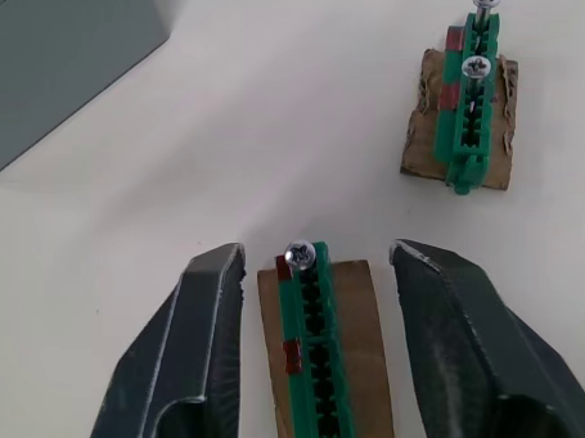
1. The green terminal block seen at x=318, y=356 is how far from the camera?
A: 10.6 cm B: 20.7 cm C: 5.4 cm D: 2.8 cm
A
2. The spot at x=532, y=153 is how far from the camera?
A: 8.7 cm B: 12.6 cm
B
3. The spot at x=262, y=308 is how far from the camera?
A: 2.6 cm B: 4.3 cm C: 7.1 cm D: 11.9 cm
D
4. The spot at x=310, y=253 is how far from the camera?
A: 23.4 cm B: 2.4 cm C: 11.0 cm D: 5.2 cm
C
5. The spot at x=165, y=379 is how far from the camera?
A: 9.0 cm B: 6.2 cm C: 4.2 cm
B
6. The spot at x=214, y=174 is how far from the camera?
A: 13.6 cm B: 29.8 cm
A
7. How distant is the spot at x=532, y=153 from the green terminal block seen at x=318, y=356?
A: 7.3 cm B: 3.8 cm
A
